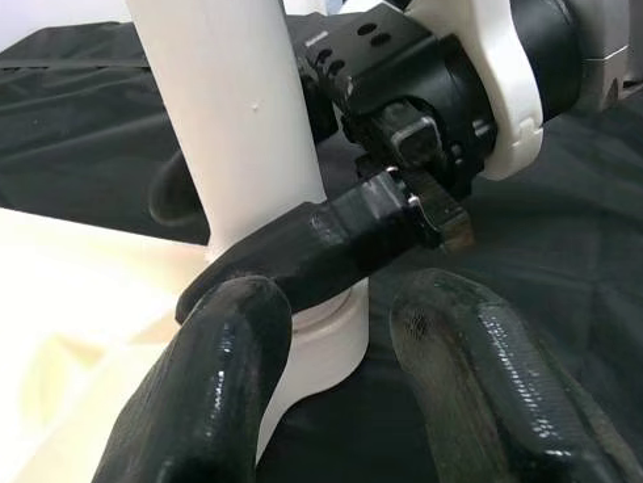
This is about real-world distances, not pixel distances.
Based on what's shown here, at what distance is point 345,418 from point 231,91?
0.114 meters

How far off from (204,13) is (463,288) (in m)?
0.085

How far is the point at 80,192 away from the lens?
298mm

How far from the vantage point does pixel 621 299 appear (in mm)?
206

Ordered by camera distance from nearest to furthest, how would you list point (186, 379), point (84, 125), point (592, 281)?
point (186, 379) < point (592, 281) < point (84, 125)

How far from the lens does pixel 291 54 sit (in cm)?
13.7

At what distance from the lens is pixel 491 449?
6.1 centimetres

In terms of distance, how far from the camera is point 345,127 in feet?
0.545

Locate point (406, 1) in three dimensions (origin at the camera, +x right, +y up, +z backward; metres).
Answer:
(0.020, 0.057, -0.131)

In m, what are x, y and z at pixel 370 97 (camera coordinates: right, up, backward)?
(0.012, 0.037, -0.142)

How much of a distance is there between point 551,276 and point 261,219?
0.133 m

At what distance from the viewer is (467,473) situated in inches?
2.60

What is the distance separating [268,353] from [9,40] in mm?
696

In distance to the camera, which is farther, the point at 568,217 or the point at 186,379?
the point at 568,217

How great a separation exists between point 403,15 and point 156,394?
12.8cm

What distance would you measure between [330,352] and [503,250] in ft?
0.325

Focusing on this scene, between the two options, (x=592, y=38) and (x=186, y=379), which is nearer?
(x=186, y=379)

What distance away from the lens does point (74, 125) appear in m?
0.373

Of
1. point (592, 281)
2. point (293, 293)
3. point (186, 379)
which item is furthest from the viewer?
point (592, 281)

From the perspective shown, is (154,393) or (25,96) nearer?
(154,393)

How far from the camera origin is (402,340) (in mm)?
95

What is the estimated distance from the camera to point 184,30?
0.122 metres

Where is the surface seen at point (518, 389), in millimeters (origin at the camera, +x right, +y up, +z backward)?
(23, -17, -62)
